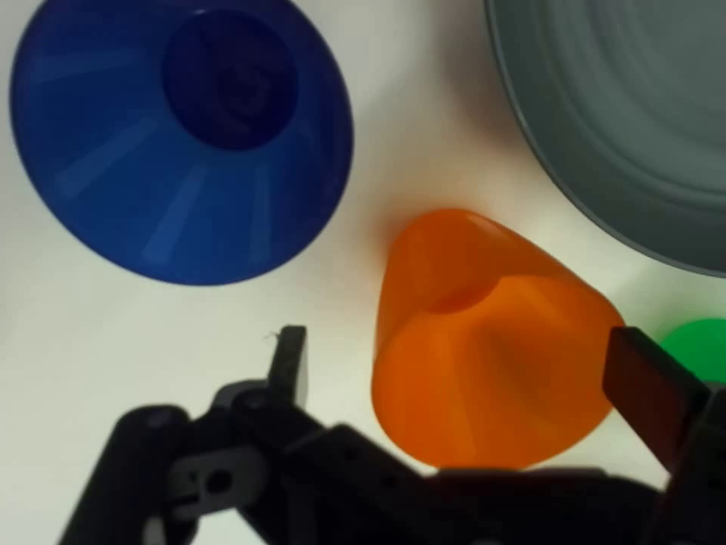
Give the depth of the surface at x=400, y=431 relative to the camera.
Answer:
It's roughly 185 mm from the lens.
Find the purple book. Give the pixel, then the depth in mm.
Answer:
This image doesn't seem to have a purple book in it.
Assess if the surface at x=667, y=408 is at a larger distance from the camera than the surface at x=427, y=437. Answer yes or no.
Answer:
No.
